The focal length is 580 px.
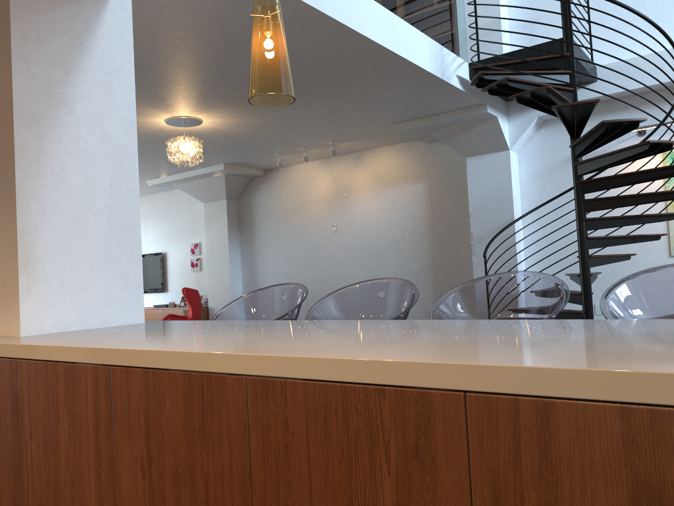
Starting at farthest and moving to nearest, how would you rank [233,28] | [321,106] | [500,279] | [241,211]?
[241,211], [321,106], [233,28], [500,279]

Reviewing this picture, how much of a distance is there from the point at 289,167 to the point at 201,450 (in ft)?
28.8

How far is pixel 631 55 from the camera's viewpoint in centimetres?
695

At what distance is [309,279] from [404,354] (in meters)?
8.58

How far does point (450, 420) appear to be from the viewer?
1.10m

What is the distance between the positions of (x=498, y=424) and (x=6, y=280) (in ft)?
7.25

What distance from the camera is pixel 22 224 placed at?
243cm

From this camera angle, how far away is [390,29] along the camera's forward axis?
5139 millimetres

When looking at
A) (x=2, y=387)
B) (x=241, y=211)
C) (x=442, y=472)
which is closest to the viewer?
(x=442, y=472)

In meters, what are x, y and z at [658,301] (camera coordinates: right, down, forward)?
(1.16, 0.17, 2.10)

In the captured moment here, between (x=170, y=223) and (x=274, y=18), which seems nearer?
(x=274, y=18)

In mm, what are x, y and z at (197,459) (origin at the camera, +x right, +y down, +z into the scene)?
(-360, 533, 1508)

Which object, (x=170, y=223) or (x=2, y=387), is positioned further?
(x=170, y=223)

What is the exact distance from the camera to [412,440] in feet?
3.75

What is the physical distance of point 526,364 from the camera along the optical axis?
103 centimetres

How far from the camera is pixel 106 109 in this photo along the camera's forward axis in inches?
110

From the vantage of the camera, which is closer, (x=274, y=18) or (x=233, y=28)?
(x=274, y=18)

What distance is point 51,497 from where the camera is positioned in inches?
75.7

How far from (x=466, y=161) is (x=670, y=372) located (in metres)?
7.20

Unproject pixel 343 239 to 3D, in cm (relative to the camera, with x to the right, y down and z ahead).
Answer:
(11, -22, 938)

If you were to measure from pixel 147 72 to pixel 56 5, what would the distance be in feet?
9.20

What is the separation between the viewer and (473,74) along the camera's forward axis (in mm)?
6329

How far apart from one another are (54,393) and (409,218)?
7133 millimetres
